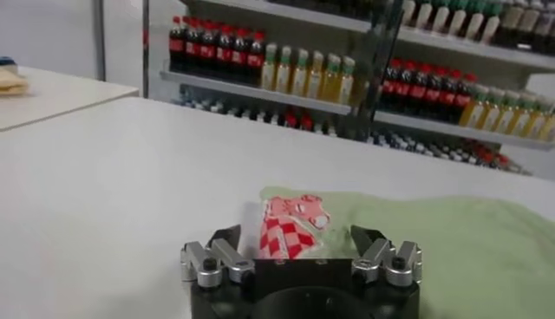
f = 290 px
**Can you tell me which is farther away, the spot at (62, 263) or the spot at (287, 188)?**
spot at (287, 188)

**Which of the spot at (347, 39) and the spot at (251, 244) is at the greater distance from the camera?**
spot at (347, 39)

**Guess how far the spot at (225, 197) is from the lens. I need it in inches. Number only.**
11.7

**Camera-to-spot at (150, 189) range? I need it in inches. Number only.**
11.1

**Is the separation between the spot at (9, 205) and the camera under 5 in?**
no

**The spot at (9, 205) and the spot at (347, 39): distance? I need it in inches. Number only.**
61.7

